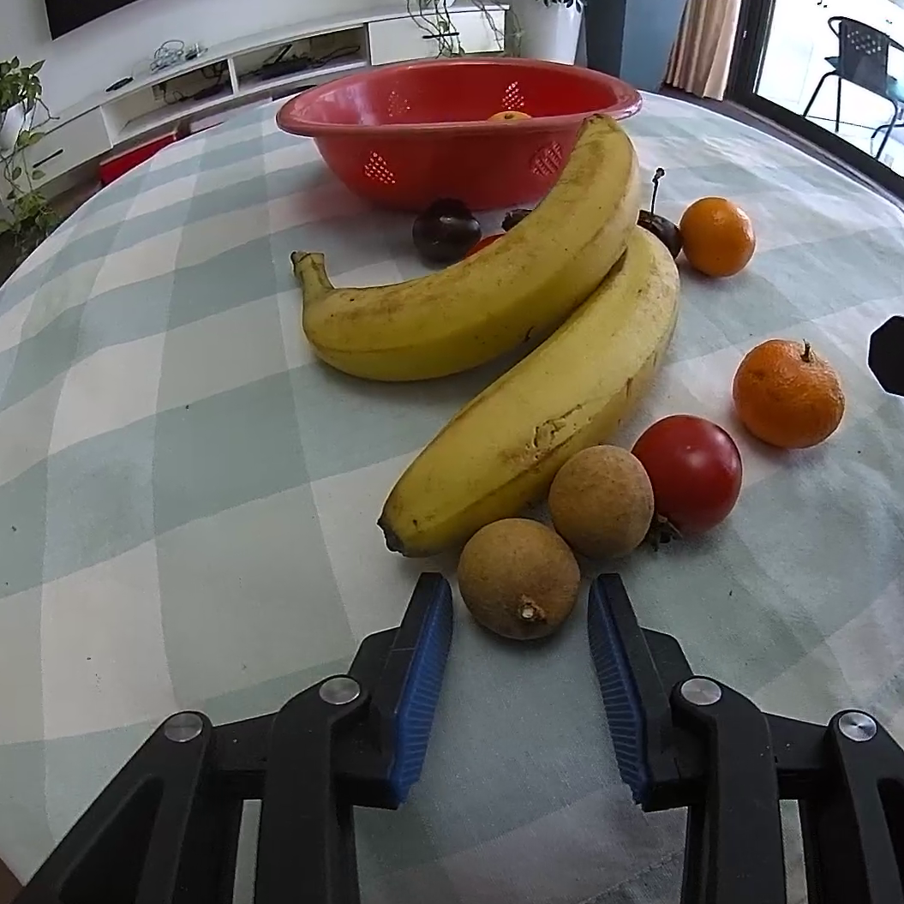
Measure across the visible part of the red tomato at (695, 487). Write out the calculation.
Physical span ≈ 3.2 cm
Edge pixels: (675, 415), (708, 531)
Span in the image = √((708 − 675)² + (531 − 415)²) = 121 px
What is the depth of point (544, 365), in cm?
13.4
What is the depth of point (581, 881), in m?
0.083
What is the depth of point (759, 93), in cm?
204.2
